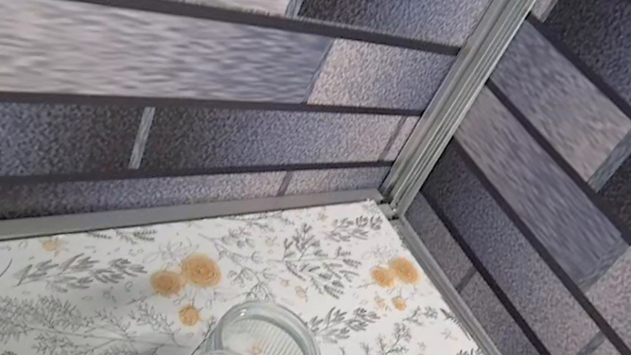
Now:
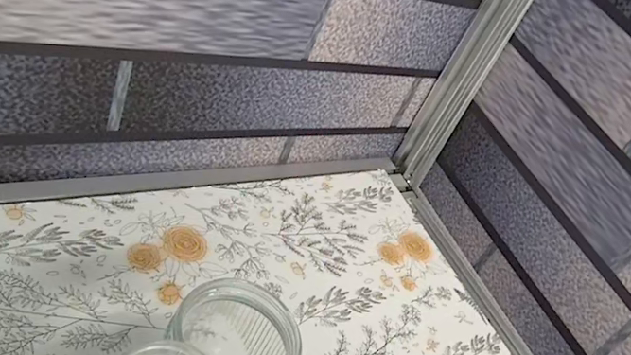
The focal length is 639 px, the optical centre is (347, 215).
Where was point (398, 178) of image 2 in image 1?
[386, 207]
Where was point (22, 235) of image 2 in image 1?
[58, 264]
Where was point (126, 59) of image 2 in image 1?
[149, 105]
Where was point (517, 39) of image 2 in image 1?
[493, 82]
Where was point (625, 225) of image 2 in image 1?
[591, 249]
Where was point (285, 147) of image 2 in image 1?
[284, 180]
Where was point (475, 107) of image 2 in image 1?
[455, 143]
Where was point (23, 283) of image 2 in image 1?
[62, 308]
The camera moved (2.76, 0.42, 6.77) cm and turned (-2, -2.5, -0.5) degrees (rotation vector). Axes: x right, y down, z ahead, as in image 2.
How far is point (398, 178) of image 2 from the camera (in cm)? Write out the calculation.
Same point in image 1: (386, 207)
Lens distortion: small
Without the rotation = (386, 207) rotated by (2, 2.5, 0.5) degrees = (414, 185)
Disparity in x = 414 - 398 = 16 px
Pixels from centre = 414 - 347 = 67 px
Depth = (focal length × move right - pixels from centre × move ahead) / disparity = (639 × 2.76 - 67 × 6.77) / 16 = (1763.64 - 453.59) / 16 = 1310.05 / 16 = 81.9 cm
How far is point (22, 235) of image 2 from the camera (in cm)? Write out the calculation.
Same point in image 1: (58, 264)
Lens distortion: small
Without the rotation = (58, 264) rotated by (2, 2.5, 0.5) degrees = (91, 239)
Disparity in x = 91 - 22 = 69 px
Pixels from centre = 91 - 347 = -256 px
Depth = (focal length × move right - pixels from centre × move ahead) / disparity = (639 × 2.76 - (-256) × 6.77) / 69 = (1763.64 - (-1733.12)) / 69 = 3496.76 / 69 = 50.7 cm
